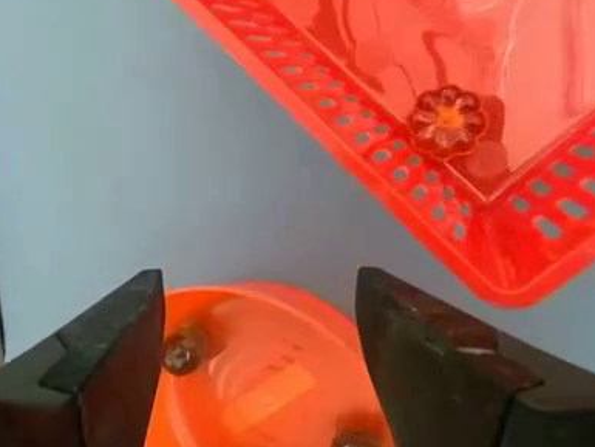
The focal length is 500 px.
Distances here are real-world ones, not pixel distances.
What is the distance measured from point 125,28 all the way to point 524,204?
163 millimetres

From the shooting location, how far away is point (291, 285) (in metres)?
0.20

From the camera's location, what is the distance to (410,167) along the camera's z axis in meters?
0.15

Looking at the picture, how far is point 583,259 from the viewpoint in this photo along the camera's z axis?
120 millimetres

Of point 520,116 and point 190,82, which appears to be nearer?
point 520,116

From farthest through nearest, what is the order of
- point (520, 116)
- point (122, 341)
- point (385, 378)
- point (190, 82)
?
point (190, 82) → point (520, 116) → point (385, 378) → point (122, 341)

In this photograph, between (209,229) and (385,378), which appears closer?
(385,378)

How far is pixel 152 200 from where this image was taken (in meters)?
0.21

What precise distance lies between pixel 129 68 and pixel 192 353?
0.400ft

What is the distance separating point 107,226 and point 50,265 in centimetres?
4.1

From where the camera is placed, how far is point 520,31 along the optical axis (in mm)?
165

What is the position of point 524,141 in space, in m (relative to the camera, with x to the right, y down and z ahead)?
(0.070, -0.026, 0.170)

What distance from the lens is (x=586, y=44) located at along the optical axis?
0.16 metres

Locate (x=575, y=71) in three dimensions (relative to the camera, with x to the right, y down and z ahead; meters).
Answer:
(0.082, -0.046, 0.163)

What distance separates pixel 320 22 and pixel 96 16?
100 millimetres

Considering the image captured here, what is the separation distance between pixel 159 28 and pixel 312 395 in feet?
0.52

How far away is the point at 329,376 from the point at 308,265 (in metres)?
0.04

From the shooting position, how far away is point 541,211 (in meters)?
0.15

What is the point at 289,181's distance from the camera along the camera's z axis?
193 millimetres

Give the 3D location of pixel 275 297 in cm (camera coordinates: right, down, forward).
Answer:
(-0.7, 2.3, 15.9)

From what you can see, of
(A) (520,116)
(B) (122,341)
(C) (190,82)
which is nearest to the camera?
(B) (122,341)

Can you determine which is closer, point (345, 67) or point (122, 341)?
point (122, 341)

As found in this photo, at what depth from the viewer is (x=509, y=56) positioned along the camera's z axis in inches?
6.58
